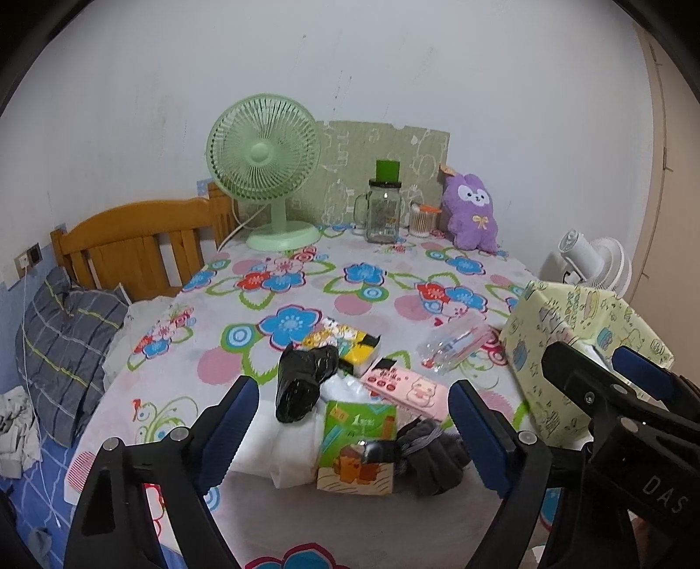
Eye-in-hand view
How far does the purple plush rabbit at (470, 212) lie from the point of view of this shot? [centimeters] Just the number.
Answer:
57.0
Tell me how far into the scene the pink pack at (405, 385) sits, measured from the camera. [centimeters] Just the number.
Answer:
24.8
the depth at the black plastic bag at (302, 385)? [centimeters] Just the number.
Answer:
18.3
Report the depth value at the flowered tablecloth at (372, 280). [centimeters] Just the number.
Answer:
44.2
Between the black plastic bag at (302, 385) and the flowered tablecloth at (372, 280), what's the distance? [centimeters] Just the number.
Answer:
28.5
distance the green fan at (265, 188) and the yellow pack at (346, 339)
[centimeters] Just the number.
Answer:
33.5
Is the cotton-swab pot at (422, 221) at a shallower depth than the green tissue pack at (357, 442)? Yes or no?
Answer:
No.
